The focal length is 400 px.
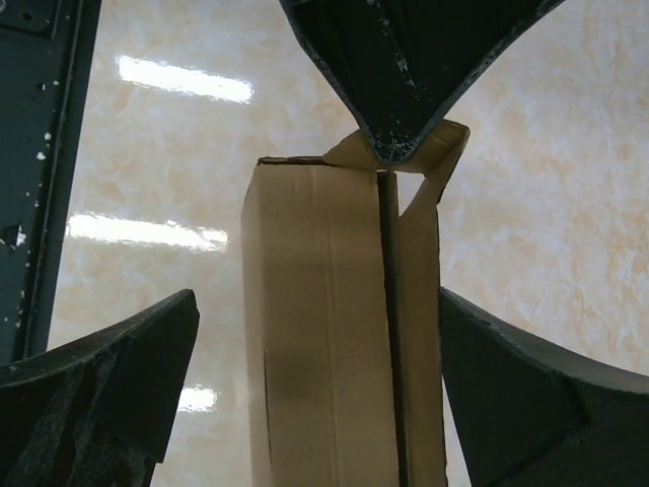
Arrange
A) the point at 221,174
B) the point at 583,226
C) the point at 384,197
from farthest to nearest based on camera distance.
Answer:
the point at 583,226
the point at 221,174
the point at 384,197

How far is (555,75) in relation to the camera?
18.13 inches

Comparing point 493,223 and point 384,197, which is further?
point 493,223

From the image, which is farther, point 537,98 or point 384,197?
point 537,98

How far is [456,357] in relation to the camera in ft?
0.401

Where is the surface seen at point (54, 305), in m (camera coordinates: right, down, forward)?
(-0.214, 0.047, 0.312)

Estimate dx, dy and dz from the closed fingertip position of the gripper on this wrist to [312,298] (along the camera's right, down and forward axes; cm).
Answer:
(-0.2, 0.3, 3.1)

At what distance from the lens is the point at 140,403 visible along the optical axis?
10.1 cm

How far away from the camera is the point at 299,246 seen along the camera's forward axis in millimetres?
180

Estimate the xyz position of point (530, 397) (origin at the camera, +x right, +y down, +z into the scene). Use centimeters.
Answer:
(4.2, 3.1, 8.1)

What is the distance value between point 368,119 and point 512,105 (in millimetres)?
374

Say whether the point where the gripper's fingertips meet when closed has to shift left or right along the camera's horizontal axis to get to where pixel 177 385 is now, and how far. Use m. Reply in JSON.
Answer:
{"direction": "left", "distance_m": 0.044}

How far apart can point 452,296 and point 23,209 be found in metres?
0.329

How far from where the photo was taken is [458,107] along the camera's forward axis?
1.385 feet

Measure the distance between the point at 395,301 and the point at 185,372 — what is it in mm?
101

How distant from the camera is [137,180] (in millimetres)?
333

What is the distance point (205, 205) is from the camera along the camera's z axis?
34.7 centimetres

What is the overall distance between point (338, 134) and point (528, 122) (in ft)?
0.753

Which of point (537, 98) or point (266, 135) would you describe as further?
point (537, 98)

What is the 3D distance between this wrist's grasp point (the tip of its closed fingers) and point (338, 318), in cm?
3.7

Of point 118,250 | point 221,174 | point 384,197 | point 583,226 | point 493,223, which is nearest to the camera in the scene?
point 384,197

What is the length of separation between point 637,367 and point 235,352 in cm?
47.6

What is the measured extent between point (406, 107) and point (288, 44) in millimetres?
287

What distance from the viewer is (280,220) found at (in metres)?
0.179

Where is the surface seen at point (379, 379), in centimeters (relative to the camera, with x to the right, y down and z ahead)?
(2.6, 6.2, 18.5)

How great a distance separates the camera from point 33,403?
0.063 meters

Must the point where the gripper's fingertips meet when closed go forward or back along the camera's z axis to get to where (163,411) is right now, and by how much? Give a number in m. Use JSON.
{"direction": "back", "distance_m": 0.033}
